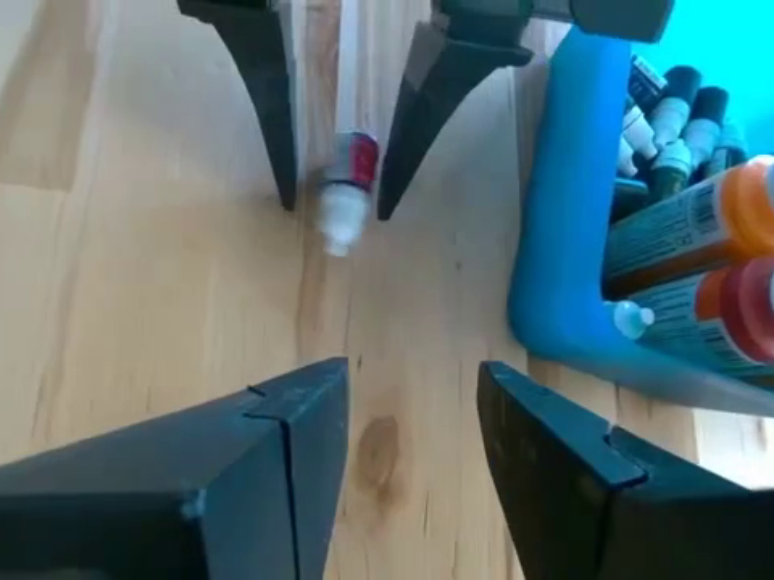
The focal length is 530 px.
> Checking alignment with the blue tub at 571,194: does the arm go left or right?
right
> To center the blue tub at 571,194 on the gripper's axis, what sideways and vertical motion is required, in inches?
2.5 inches to the right, then 0.8 inches up
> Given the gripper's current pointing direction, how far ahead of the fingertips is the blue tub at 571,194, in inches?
around 3.9 inches
